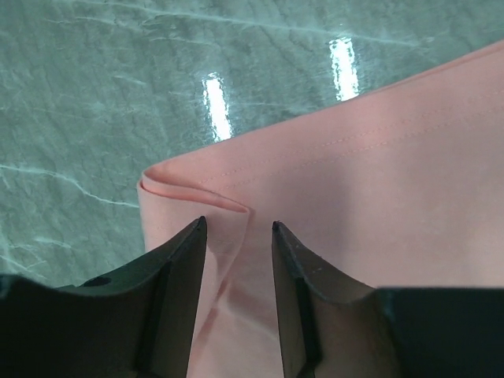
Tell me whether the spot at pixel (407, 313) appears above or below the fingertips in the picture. below
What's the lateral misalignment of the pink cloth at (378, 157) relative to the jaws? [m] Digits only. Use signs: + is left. -0.065
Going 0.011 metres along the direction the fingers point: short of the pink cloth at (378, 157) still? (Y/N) Y
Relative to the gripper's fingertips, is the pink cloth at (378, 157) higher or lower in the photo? higher
